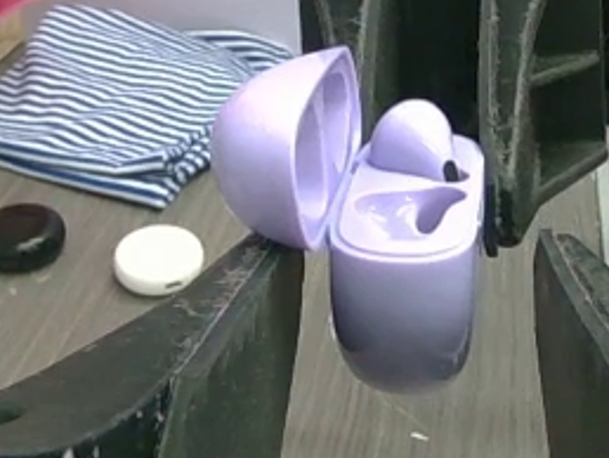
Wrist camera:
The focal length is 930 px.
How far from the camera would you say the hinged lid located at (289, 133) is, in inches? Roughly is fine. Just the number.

5

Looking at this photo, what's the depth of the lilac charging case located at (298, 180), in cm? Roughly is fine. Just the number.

12

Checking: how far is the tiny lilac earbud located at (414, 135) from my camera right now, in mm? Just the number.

139

